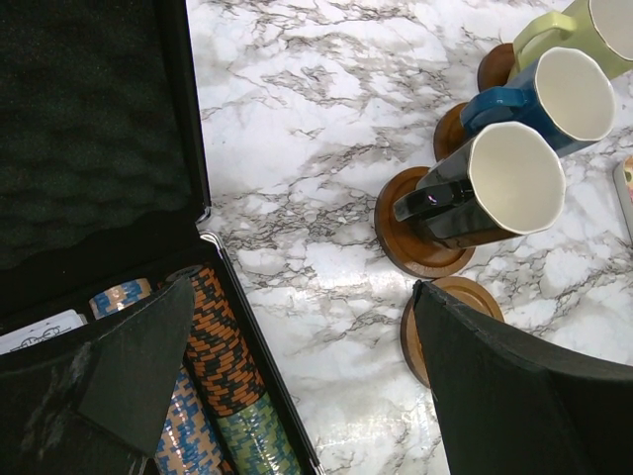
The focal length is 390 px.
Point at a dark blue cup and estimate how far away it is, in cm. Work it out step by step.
Position in the image: (561, 96)
Edges: (517, 75), (566, 153)
Size in pixels = sqrt((566 - 517)^2 + (153 - 75)^2) = 92 px
Actual size: about 7.5 cm
Distance = focal length * actual size / size in pixels = 390 * 7.5 / 92 = 31.8 cm
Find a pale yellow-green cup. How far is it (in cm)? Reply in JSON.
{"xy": [596, 27], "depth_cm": 33.1}
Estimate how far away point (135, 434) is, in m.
0.102
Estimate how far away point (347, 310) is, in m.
0.342
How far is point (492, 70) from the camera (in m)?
0.436
